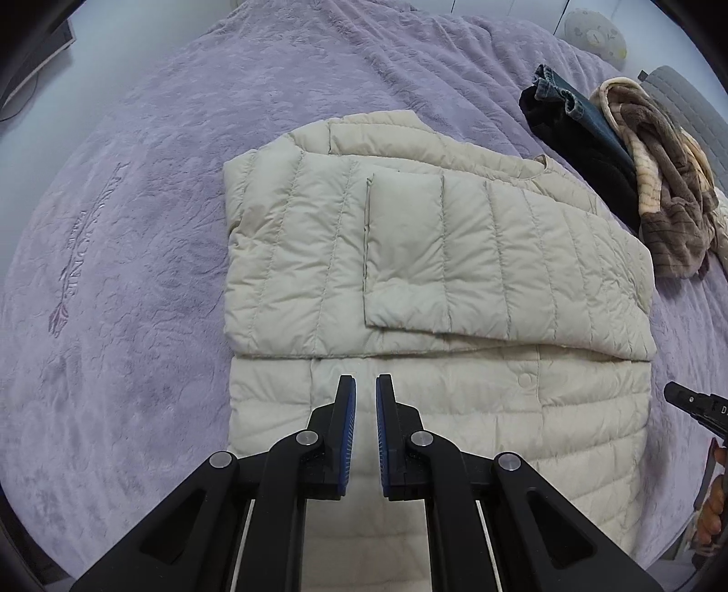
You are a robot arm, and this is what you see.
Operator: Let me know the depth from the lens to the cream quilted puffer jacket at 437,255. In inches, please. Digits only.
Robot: 7.3
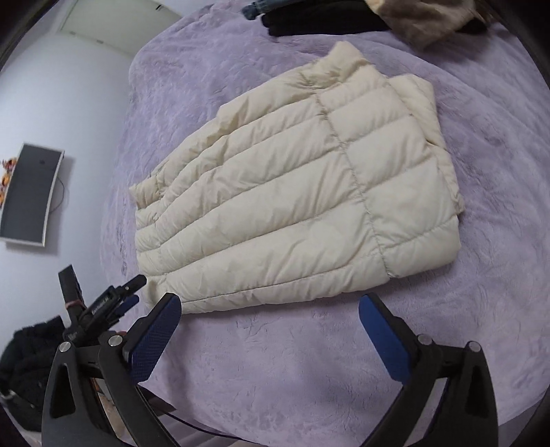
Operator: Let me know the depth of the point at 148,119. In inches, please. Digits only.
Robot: 23.8
